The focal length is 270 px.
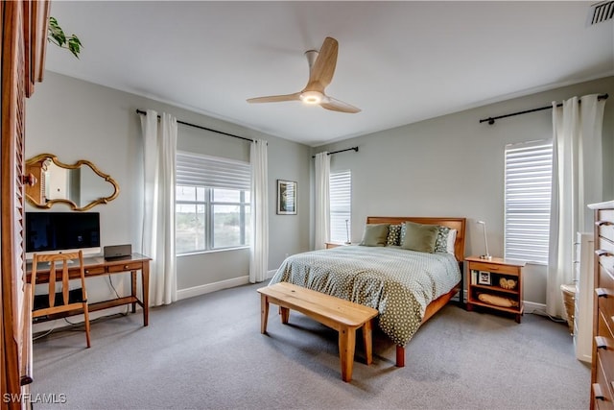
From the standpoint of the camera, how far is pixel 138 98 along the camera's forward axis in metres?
3.40

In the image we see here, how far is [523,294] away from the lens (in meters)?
3.34

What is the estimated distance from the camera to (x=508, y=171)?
3453mm

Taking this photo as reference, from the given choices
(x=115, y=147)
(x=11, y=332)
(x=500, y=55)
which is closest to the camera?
(x=11, y=332)

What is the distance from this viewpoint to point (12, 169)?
504 millimetres

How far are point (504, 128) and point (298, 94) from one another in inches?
112

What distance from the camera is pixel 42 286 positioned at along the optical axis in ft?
8.93

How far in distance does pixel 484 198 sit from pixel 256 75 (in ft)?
10.9

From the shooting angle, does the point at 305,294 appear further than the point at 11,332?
Yes

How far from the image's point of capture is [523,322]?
9.81 ft

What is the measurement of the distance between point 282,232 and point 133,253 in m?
2.58

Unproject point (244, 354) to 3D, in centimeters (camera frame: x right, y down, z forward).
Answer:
(-55, 132, 234)

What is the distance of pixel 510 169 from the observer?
11.3ft

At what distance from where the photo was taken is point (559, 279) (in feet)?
9.80

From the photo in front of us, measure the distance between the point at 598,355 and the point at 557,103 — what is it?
3.04 metres

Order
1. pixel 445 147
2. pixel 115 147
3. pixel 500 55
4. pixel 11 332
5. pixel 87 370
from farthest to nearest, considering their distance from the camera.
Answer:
1. pixel 445 147
2. pixel 115 147
3. pixel 500 55
4. pixel 87 370
5. pixel 11 332

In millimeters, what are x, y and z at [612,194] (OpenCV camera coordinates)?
(3232, -112, 2812)

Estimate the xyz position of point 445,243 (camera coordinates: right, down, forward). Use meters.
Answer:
(1.85, 0.51, 3.55)

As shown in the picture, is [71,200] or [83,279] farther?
[71,200]

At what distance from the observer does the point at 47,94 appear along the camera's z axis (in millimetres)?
2766

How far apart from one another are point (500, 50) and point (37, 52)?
3.23 m

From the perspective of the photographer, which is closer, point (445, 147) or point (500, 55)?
point (500, 55)

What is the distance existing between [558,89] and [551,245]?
1.82 m
